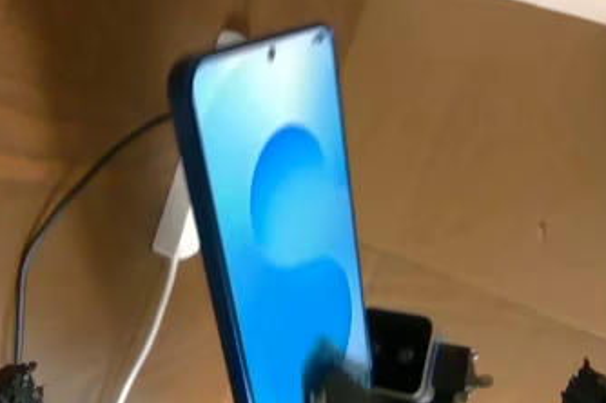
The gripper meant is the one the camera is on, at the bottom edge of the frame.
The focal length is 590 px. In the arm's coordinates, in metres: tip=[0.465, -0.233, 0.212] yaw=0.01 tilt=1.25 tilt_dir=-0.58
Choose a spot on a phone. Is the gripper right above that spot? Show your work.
Phone: at (254, 93)
Going straight down, the gripper lands: left of the picture
Error right in the picture ≈ 0.083 m
Error up in the picture ≈ -0.034 m
Picture right, in the arm's axes = (cos(yaw), sin(yaw)) = (cos(0.01), sin(0.01)) = (1.000, 0.010)
Picture up, in the arm's axes = (-sin(yaw), cos(yaw)) = (-0.010, 1.000)
Move = error right × picture right + error up × picture up = 0.083 × (1.000, 0.010) + (-0.034) × (-0.010, 1.000) = (0.083, -0.033) m
New position = tip + move = (0.465, -0.233) + (0.083, -0.033) = (0.548, -0.266) m
Distance to move = √(0.083² + (-0.033)²) = 0.089 m
Lined up (within 0.02 m)? 0.089 ≥ 0.02, so no
